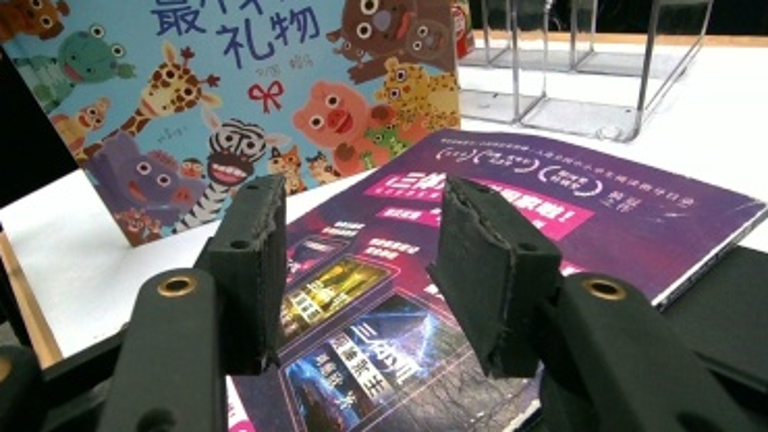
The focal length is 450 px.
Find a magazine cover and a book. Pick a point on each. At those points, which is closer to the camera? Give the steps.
Magazine cover: pixel (223, 65), depth ≈ 28.8 cm
Book: pixel (378, 381), depth ≈ 15.1 cm
Compare the depths: 15.1 < 28.8
Answer: book
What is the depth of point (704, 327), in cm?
14.4
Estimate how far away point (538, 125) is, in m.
0.333
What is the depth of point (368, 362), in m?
0.158
